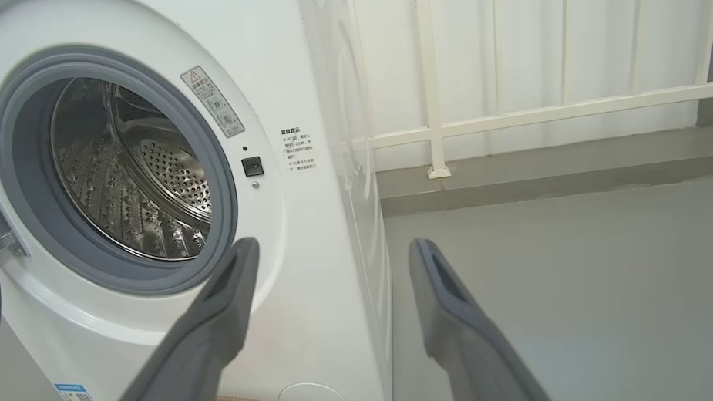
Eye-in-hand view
Identify the one closer to the camera: the spot at pixel (x=339, y=240) or the spot at pixel (x=65, y=352).
Answer:
spot at pixel (x=339, y=240)
Identify the one closer to the camera: the spot at pixel (x=37, y=241) or the spot at pixel (x=331, y=58).
Answer:
spot at pixel (x=331, y=58)
Identify the one closer to the camera: the spot at pixel (x=433, y=385) or the spot at pixel (x=394, y=207).
Answer:
spot at pixel (x=433, y=385)
Is the separation between the spot at pixel (x=518, y=39) and the camera under 500 millimeters? True or false?
Answer:
false
how far is it the spot at pixel (x=331, y=58) to the spot at pixel (x=394, y=207)
Answer in millimeters. Number only.
Answer:
742
I'd like to know the distance between the spot at pixel (x=518, y=39) and the spot at pixel (x=433, y=385). Answer in millimeters. Number only.
Answer:
893
